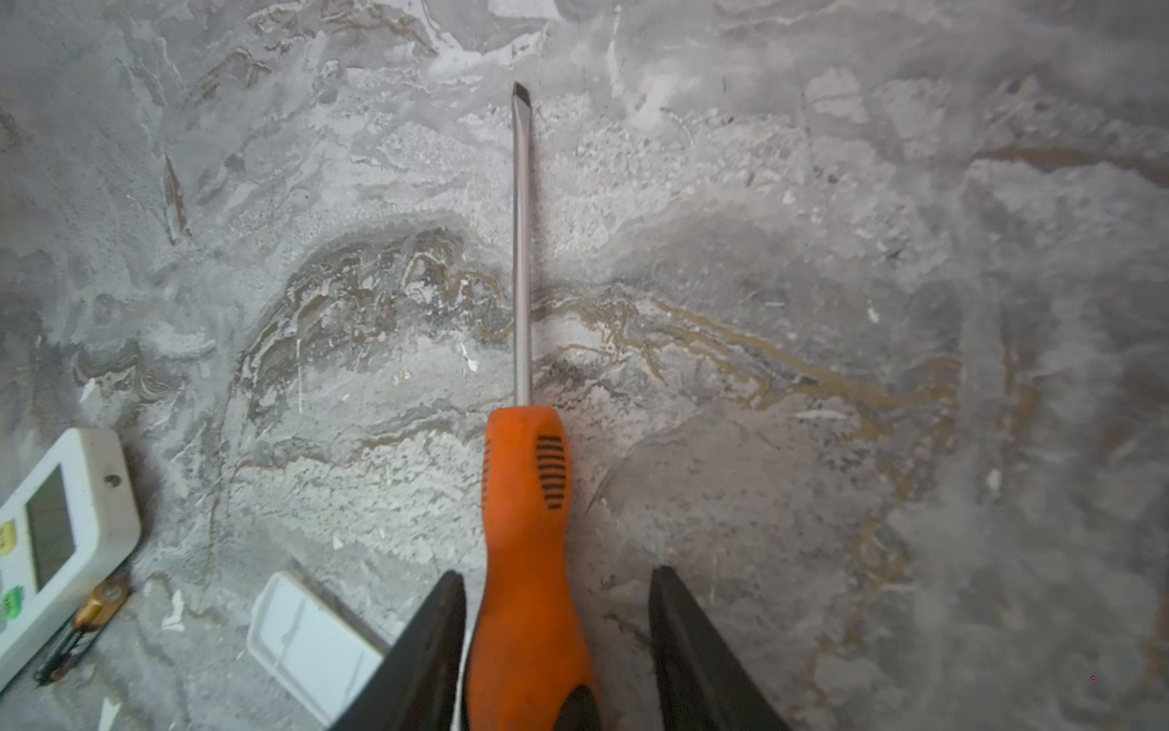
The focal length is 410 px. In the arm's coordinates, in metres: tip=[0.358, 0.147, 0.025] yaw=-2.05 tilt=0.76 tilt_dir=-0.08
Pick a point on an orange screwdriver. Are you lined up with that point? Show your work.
Orange screwdriver: pixel (526, 506)
Going straight down, the gripper lands at: (553, 592)
Offset right in the picture ≈ -0.003 m
Offset up in the picture ≈ 0.019 m
Picture right, in the arm's axes = (cos(yaw), sin(yaw)) = (cos(-2.05), sin(-2.05)) = (-0.461, -0.887)
Picture up, in the arm's axes = (-sin(yaw), cos(yaw)) = (0.887, -0.461)
Move = offset right × picture right + offset up × picture up = -0.003 × (-0.461, -0.887) + 0.019 × (0.887, -0.461) = (0.018, -0.006) m
Goal = tip + move = (0.358, 0.147) + (0.018, -0.006) = (0.376, 0.141) m
Length of the move = √(0.018² + (-0.006)²) = 0.019 m
Lined up (within 0.02 m)? 0.019 < 0.02, so yes
